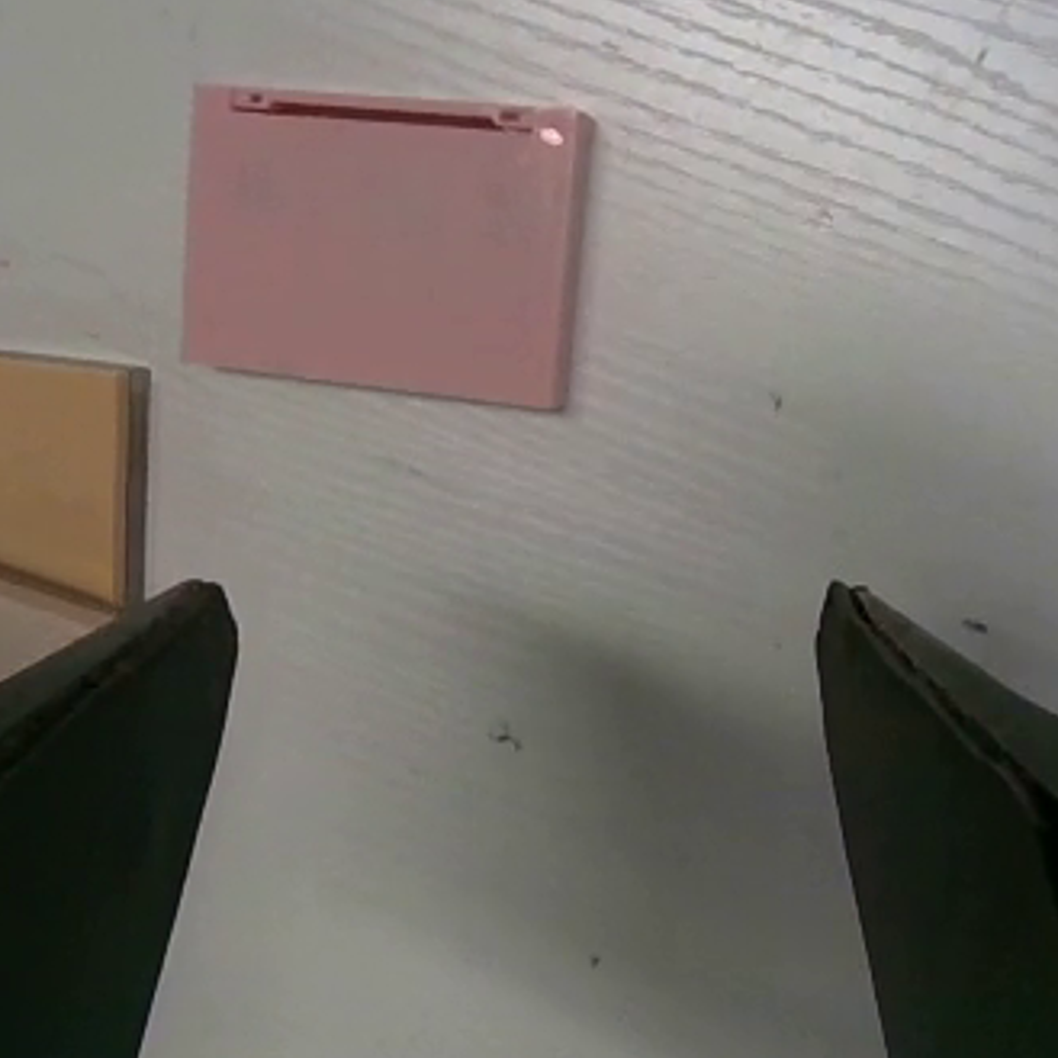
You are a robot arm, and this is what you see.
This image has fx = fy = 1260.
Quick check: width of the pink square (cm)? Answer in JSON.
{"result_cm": 5.1}
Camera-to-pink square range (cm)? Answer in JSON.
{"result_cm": 22.4}
